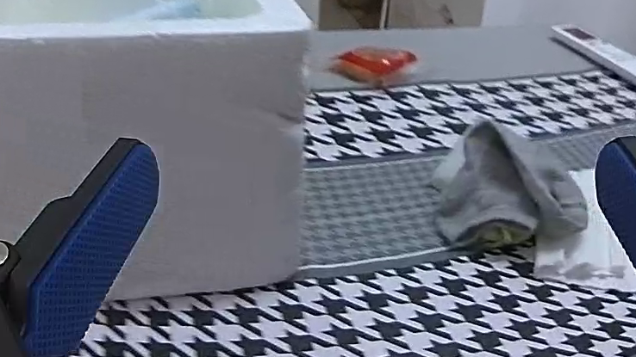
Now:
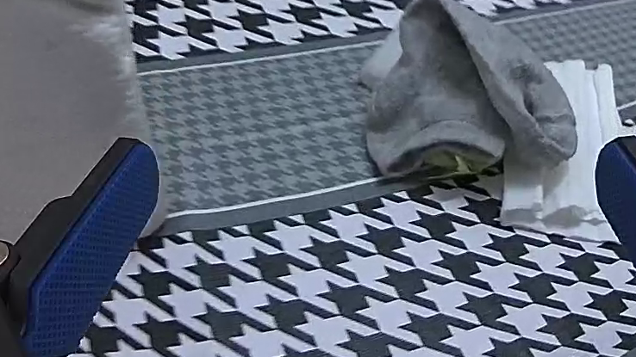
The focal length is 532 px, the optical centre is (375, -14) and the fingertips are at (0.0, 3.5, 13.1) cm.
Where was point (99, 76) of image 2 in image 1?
[286, 164]
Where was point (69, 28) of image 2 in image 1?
[277, 132]
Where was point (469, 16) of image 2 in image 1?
[512, 136]
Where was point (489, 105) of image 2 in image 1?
[527, 194]
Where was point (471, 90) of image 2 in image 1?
[514, 186]
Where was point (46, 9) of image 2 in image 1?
[266, 119]
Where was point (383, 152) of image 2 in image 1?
[450, 229]
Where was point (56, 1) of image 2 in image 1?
[272, 114]
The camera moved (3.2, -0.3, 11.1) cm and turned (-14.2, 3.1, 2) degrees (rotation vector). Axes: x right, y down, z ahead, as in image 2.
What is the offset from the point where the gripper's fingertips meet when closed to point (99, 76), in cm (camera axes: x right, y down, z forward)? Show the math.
Match in image 1: (286, 164)
Lens distortion: too large to triangulate
Depth ≈ 14.7 cm
Right of the camera ≈ -8.6 cm
Down from the camera ≈ 2.8 cm
From the fingertips = (right, down, depth) - fingertips = (-8.6, 2.8, 14.7) - (0.0, 3.5, 13.1) = (-8.6, -0.7, 1.6) cm
Would closing now pinch that exact spot? no
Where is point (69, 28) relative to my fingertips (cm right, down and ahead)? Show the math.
Match in image 1: (277, 132)
Lens distortion: too large to triangulate
Depth ≈ 13.5 cm
Right of the camera ≈ -8.9 cm
Down from the camera ≈ 1.2 cm
From the fingertips = (right, down, depth) - fingertips = (-8.9, 1.2, 13.5) - (0.0, 3.5, 13.1) = (-8.9, -2.3, 0.4) cm
Would closing now pinch that exact spot? no
